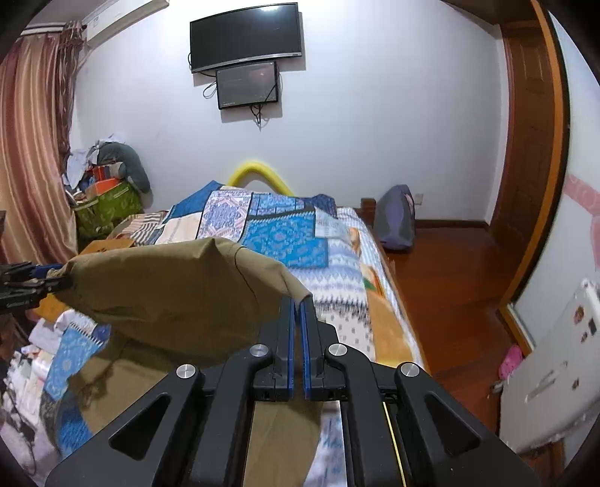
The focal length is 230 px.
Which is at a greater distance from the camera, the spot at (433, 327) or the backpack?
The backpack is more distant.
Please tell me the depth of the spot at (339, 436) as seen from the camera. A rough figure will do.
Somewhere near 22 cm.
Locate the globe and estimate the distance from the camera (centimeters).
I can't tell, because I don't see any globe.
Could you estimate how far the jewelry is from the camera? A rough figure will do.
The camera can't see the jewelry from here.
